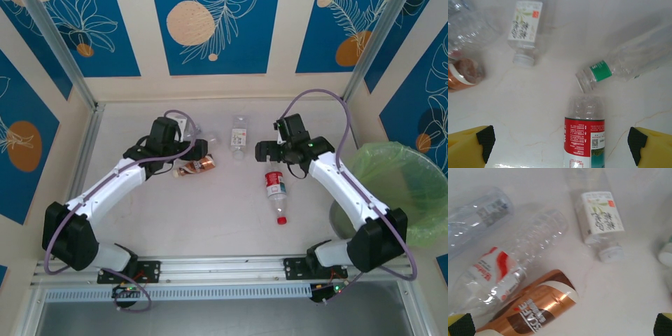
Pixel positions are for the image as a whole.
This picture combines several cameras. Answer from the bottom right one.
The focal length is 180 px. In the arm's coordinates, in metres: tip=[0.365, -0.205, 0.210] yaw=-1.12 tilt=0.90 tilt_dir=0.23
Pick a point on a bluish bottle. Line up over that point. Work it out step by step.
Bluish bottle: at (457, 229)
Spot straight below the gripper: (530, 330)
Gap right in the picture ≈ -0.107 m
Gap up in the picture ≈ 0.125 m
Picture right, in the arm's axes = (cos(yaw), sin(yaw)) = (cos(-1.12), sin(-1.12)) = (0.436, -0.900)
Picture up, in the arm's axes = (-sin(yaw), cos(yaw)) = (0.900, 0.436)
Move = gap right × picture right + gap up × picture up = -0.107 × (0.436, -0.900) + 0.125 × (0.900, 0.436) = (0.066, 0.151) m
Goal = tip + move = (0.365, -0.205) + (0.066, 0.151) = (0.431, -0.054) m
Length of the move = √(0.066² + 0.151²) = 0.165 m
Already lined up (within 0.02 m)? 0.165 ≥ 0.02, so no
